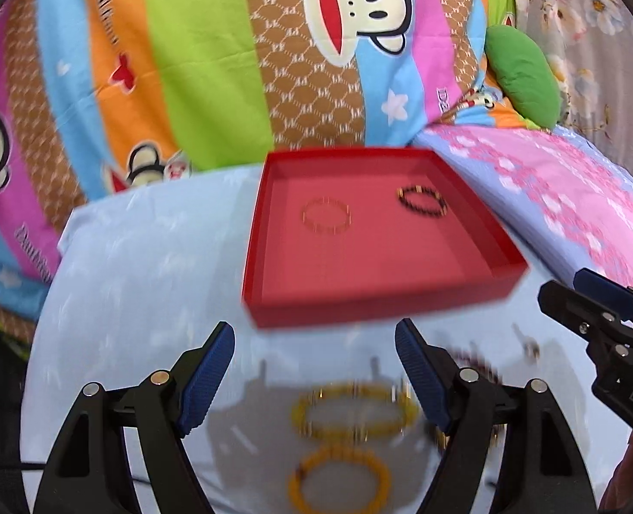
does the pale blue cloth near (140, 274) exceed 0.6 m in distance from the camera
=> no
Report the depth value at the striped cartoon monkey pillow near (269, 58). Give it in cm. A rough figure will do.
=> 28 cm
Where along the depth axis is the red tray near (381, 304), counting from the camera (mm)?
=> 181 mm
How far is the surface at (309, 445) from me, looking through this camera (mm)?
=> 145 mm
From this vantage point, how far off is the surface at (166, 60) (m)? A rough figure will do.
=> 0.24 m
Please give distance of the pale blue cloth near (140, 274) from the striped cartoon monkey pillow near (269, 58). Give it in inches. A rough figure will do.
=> 13 in
